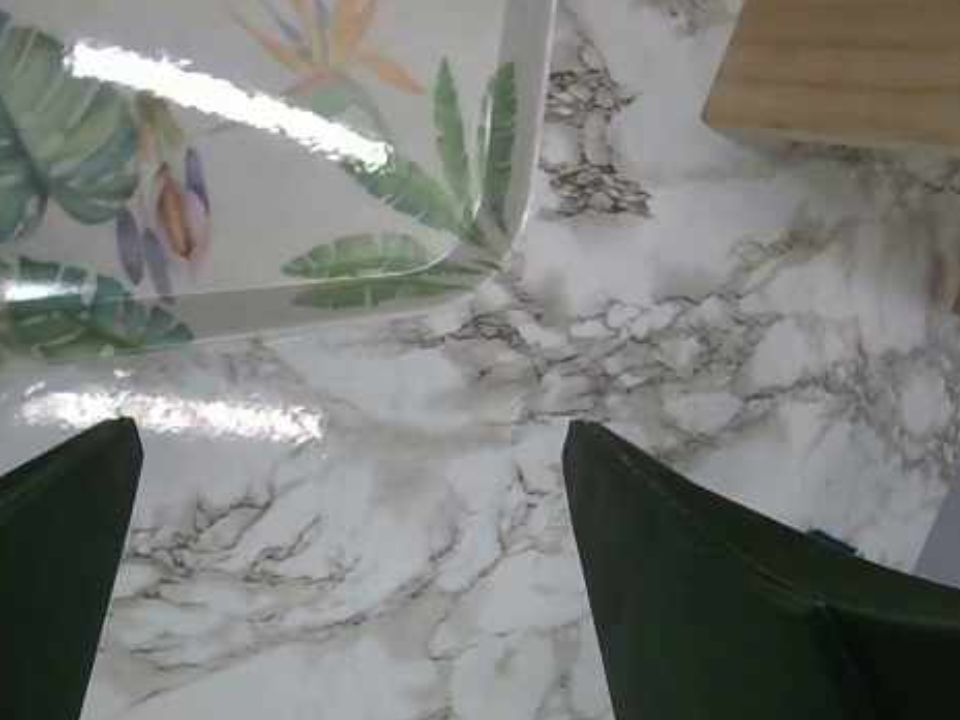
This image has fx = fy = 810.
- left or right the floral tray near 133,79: left
